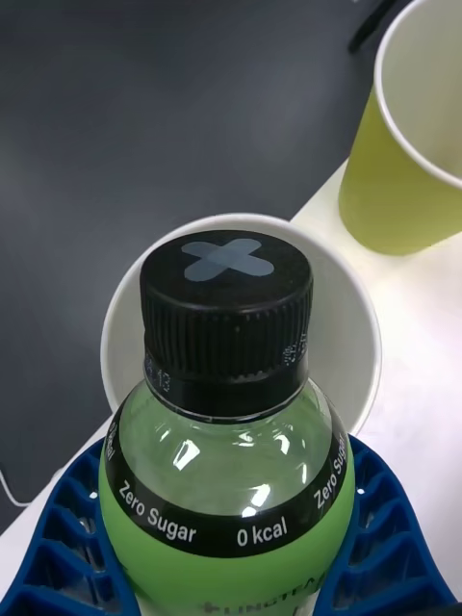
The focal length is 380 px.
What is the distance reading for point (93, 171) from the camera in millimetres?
1377

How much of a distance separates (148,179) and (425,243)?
3.693 feet

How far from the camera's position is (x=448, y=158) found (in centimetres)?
50.0

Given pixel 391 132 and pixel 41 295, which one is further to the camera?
pixel 41 295

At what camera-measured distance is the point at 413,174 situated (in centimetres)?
32.3

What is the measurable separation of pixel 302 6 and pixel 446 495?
175.0cm

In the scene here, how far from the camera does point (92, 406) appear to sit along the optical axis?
48.93 inches

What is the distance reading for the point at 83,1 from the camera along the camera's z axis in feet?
4.907

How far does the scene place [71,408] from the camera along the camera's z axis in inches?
48.83

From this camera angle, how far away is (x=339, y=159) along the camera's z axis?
1.363 metres

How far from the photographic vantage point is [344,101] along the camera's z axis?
1.401 meters

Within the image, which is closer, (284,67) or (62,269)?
(62,269)

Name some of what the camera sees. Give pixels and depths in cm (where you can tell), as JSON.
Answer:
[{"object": "plastic bottle", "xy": [227, 452]}, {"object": "green bin", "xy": [399, 188], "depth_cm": 35.9}]

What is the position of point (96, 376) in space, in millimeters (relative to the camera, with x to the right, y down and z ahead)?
(-444, 223, 1258)

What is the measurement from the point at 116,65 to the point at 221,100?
0.435m

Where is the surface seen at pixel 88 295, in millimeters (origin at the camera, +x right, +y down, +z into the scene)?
(-489, -51, 1303)

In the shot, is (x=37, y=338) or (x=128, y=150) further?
(x=128, y=150)

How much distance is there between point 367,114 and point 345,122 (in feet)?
3.900
